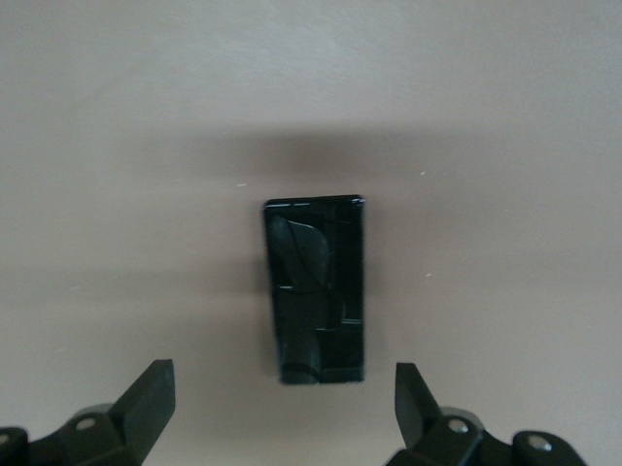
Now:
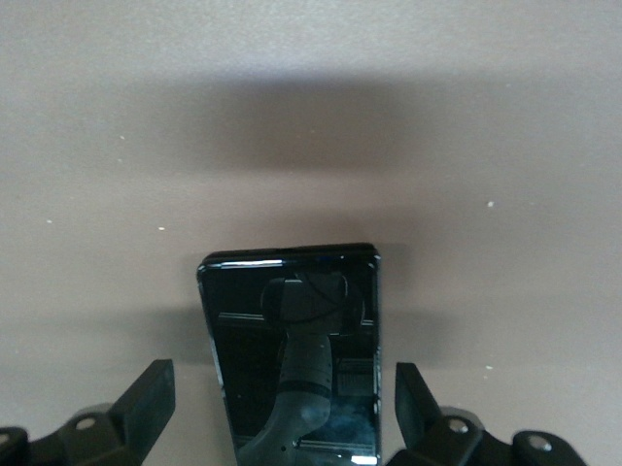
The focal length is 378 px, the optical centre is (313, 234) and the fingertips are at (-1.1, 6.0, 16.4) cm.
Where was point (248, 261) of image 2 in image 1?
[290, 204]
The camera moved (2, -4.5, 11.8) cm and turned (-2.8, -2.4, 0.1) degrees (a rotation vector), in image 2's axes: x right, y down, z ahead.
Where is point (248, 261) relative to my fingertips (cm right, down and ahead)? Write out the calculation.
Match in image 1: (290, 204)
Lens distortion: small
Without the rotation = (290, 204) rotated by (2.8, 2.4, -0.1) degrees = (306, 185)
Parallax in y = 185 − 261 = -76 px
Pixels from centre = 185 − 234 = -49 px
Depth = (focal length × move down − pixels from centre × move ahead) ÷ parallax = (378 × (-4.5) − (-49) × 11.8) ÷ (-76) = (-1701 − (-578.2)) ÷ (-76) = -1122.8 ÷ (-76) = 14.8 cm
Right of the camera = (x − centre x) × depth ÷ focal length = (248 − 313) × 14.8 ÷ 378 = -2.5 cm
Down from the camera = (y − centre y) × depth ÷ focal length = (261 − 234) × 14.8 ÷ 378 = 1.1 cm
From the fingertips = (right, down, depth) − fingertips = (-2.5, 1.1, 14.8) − (-1.1, 6.0, 16.4) = (-1.4, -4.9, -1.6) cm
Is that point where the fingertips would close? no
